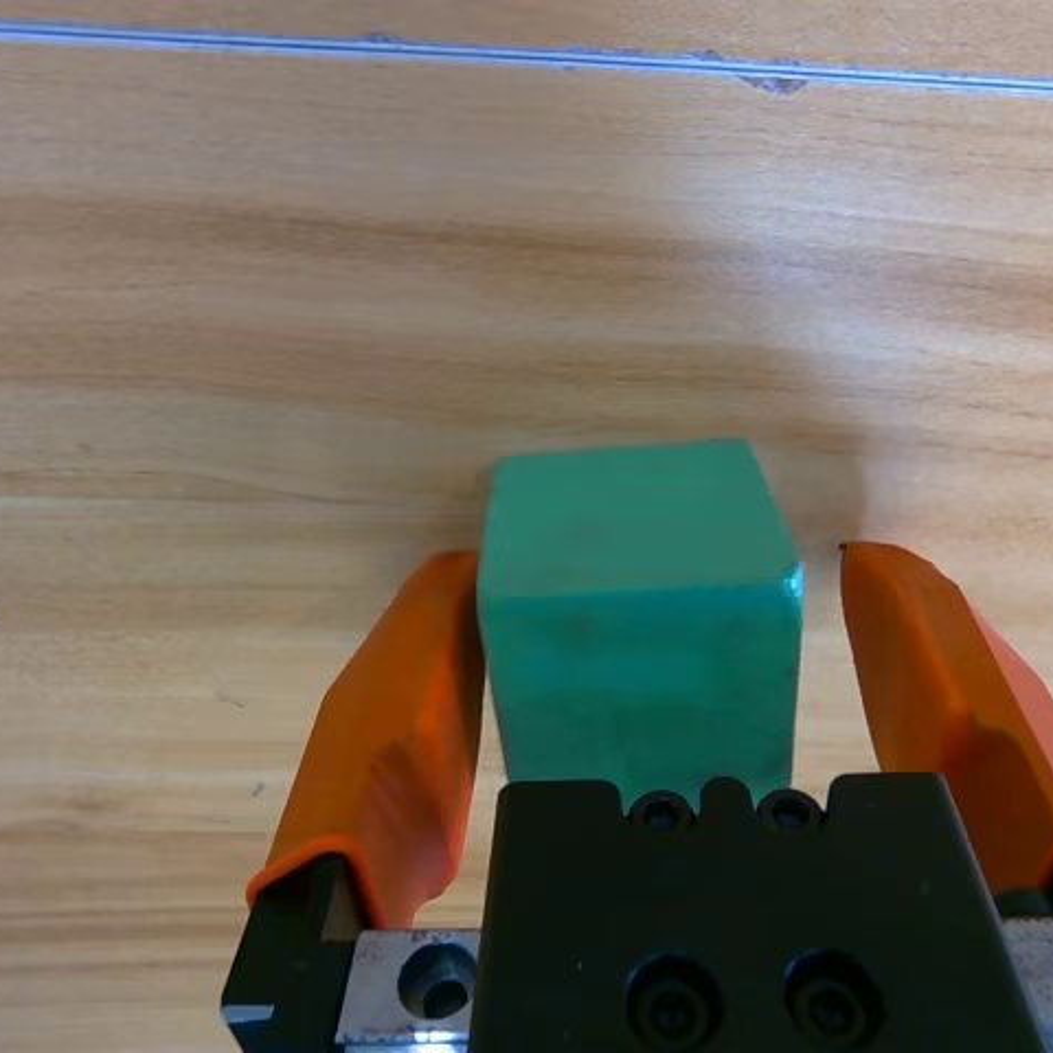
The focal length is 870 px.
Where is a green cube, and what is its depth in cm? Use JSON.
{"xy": [639, 604], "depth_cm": 10.2}
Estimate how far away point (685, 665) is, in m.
0.107
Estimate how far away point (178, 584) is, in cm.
14.7
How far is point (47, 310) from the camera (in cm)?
12.2
